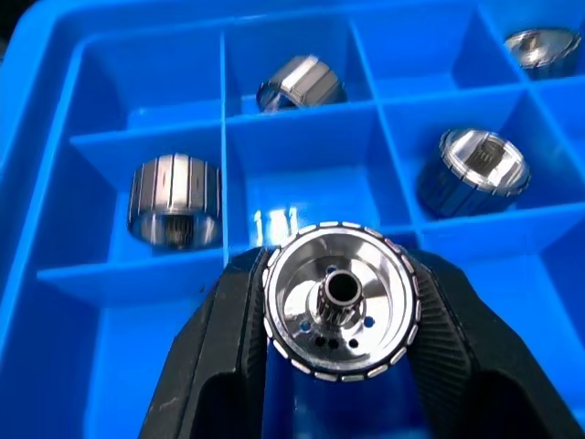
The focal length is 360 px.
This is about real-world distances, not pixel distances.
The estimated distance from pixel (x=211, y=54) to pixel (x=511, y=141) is 12 cm.
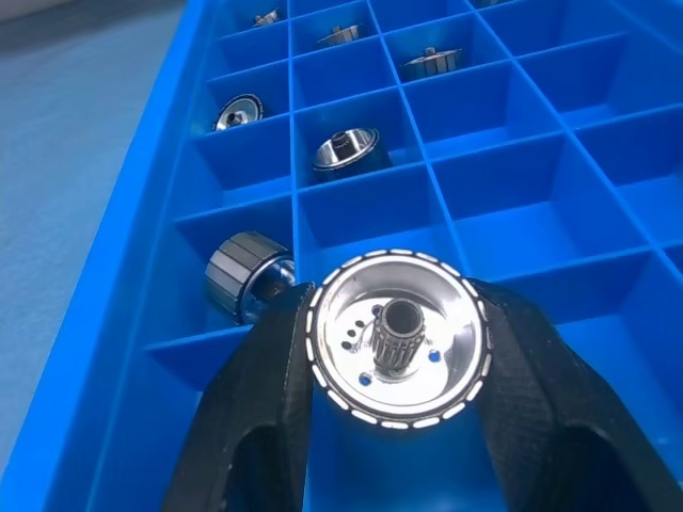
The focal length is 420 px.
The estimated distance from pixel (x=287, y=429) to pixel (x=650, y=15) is 19 cm.
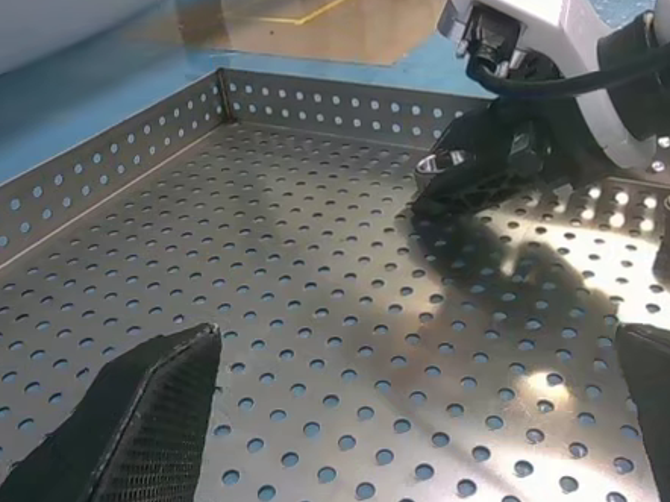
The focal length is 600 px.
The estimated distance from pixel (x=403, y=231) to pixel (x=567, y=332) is 11 cm.
